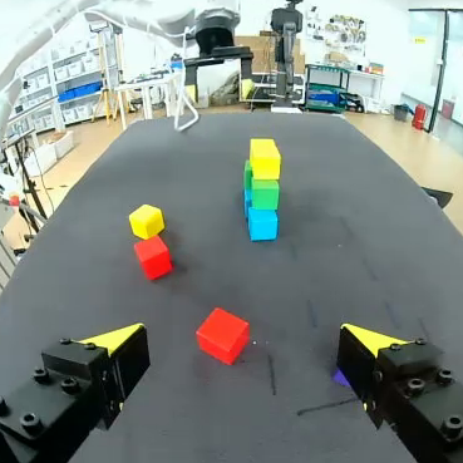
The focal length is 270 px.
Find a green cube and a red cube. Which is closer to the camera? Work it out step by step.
Green cube: pixel (265, 188), depth ≈ 29.4 cm
Red cube: pixel (151, 251), depth ≈ 25.4 cm
Comparison: 25.4 < 29.4
Closer: red cube
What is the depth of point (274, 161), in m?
0.292
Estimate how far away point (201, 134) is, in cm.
60.4
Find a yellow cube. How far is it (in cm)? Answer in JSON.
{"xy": [148, 218], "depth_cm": 29.8}
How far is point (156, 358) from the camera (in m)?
0.198
